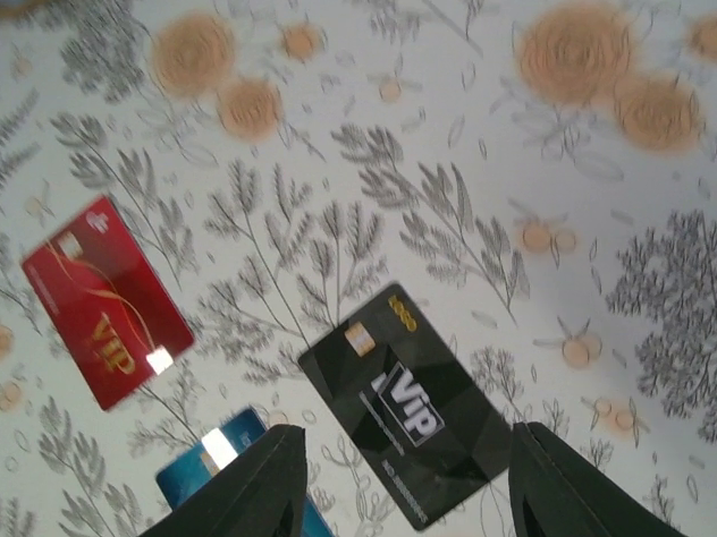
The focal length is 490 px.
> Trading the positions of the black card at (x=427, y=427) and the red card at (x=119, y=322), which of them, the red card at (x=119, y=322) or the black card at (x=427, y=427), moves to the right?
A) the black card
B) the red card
B) the red card
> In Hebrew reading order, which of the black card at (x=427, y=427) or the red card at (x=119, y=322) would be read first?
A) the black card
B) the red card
A) the black card
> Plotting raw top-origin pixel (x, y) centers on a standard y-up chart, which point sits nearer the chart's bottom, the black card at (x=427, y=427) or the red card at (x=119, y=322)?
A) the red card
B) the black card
A) the red card
